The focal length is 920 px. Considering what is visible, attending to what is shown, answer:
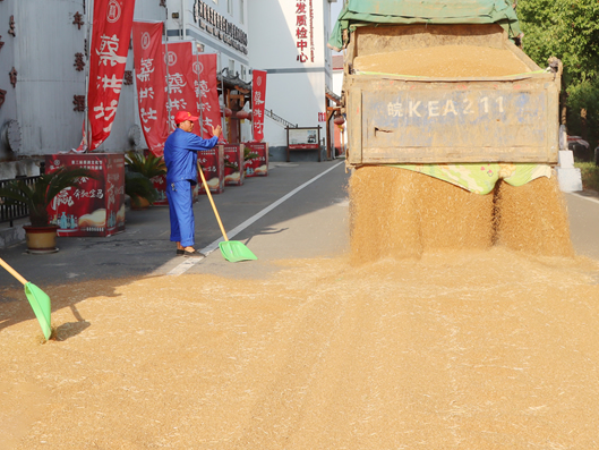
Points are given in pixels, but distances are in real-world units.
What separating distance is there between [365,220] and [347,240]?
258 cm

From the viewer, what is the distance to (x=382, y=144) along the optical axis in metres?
9.32

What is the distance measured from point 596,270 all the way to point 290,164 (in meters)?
33.1

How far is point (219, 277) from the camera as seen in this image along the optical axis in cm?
930

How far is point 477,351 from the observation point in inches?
234

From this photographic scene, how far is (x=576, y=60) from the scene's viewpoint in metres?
25.6

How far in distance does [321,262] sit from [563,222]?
2.59 metres

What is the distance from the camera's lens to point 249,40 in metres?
49.9

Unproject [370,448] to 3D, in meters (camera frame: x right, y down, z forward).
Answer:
(0.33, 1.05, 4.29)

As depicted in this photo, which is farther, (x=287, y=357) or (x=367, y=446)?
(x=287, y=357)

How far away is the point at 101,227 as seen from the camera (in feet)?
44.4

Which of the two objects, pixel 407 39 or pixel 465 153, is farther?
pixel 407 39

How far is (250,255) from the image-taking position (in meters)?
10.5

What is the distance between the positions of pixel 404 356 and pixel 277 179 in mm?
22757

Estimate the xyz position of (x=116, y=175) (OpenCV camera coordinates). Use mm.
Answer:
(-2782, -754, 13996)

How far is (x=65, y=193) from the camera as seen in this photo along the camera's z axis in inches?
528

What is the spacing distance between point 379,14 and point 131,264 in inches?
165

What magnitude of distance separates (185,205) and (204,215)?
17.2 ft

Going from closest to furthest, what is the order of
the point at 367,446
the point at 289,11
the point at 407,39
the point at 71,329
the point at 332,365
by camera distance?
the point at 367,446
the point at 332,365
the point at 71,329
the point at 407,39
the point at 289,11

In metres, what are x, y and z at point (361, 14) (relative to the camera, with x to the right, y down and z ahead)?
(0.75, -2.54, 11.17)

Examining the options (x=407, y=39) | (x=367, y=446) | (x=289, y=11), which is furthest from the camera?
(x=289, y=11)

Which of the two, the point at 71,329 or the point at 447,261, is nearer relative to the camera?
the point at 71,329

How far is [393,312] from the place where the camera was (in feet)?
23.6
